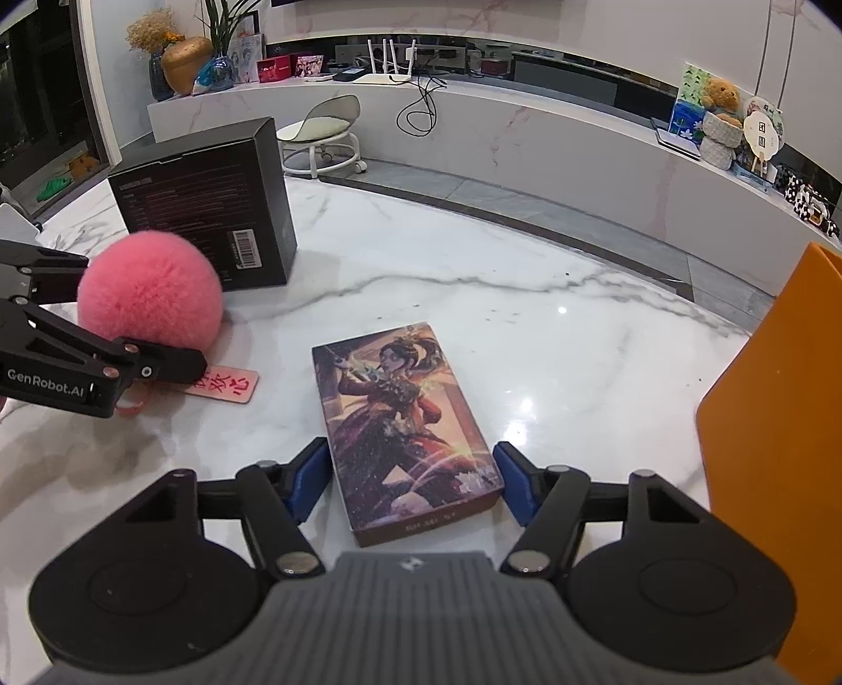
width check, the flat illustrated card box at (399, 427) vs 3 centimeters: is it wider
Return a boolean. true
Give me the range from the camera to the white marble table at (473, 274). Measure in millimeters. 250 millimeters
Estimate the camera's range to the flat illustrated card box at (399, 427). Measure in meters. 0.132 meters
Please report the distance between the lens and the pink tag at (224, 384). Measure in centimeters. 18.9 centimeters
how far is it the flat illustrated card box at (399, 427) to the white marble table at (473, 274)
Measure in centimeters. 14.7 centimeters
